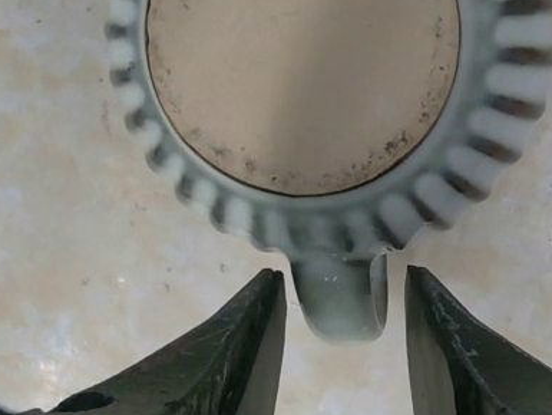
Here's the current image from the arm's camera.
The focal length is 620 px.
Operator: Less than 11 cm from the camera: is that where the surface at <340, 381> is?
Robot: No.
Operator: does the camera sit more than 5 cm from the surface at <222, 362>
Robot: Yes.
Operator: what depth is the surface at <495, 7> at
Robot: Close to 11 cm.
Operator: For this photo, is the surface at <188, 59> or the surface at <40, 395> closer to the camera?
Robot: Looks like the surface at <188, 59>.
Operator: Estimate the distance that separates the surface at <551, 308> and the surface at <495, 7>.
Robot: Estimated: 12 cm.
